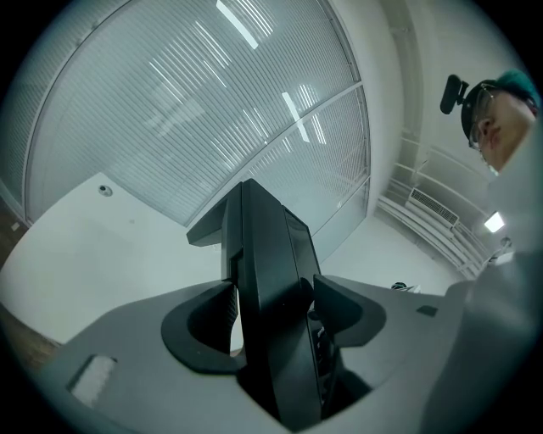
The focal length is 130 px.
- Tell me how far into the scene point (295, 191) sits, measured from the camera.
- Around 72.7 cm
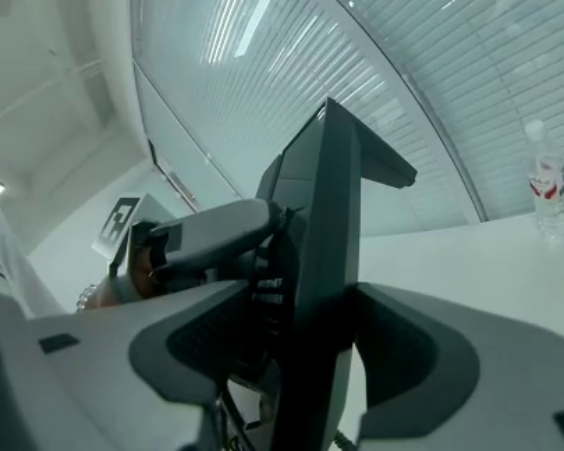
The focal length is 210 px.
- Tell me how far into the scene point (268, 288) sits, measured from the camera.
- Around 12.0 cm
